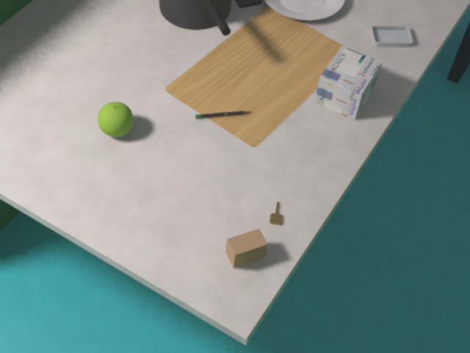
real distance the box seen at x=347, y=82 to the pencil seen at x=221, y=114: 1 ft
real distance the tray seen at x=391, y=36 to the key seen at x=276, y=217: 2 ft
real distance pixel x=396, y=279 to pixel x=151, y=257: 4 ft
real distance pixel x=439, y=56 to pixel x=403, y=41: 4 ft
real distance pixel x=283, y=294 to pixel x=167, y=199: 3 ft
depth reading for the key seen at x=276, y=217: 5 ft
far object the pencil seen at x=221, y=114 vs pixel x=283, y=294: pixel x=283, y=294
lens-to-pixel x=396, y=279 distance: 8 ft
